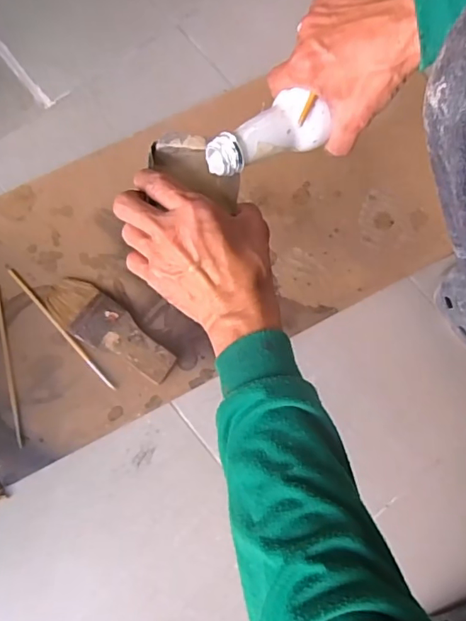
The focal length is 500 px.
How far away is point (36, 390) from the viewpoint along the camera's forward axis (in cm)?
51.4

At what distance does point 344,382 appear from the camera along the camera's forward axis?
55.0 cm

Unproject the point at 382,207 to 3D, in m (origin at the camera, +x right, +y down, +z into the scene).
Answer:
(0.173, -0.118, 0.592)

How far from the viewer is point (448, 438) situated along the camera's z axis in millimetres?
542

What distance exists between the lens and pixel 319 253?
0.572 metres

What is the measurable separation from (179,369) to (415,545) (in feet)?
0.990

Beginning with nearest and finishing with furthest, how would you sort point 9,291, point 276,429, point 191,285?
point 276,429 → point 191,285 → point 9,291

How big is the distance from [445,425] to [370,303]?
15.6 cm

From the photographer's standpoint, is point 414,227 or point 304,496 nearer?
point 304,496

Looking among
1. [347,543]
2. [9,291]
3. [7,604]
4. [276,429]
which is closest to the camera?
[347,543]

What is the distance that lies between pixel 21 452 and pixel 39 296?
0.546ft

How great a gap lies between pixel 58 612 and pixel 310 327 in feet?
1.261

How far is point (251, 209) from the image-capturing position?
0.414 meters

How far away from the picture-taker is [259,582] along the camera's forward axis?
0.824 feet

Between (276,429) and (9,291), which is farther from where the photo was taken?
(9,291)

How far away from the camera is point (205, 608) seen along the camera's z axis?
47.2 cm

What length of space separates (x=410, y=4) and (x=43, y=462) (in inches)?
19.80

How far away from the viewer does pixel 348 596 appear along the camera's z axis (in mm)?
215

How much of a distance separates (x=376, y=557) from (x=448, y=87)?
0.761ft

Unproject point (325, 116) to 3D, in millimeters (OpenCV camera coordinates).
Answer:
(75, -158, 421)

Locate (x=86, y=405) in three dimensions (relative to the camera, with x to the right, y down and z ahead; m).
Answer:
(-0.154, 0.100, 0.511)

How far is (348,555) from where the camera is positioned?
0.765ft

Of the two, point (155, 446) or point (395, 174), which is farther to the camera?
point (395, 174)
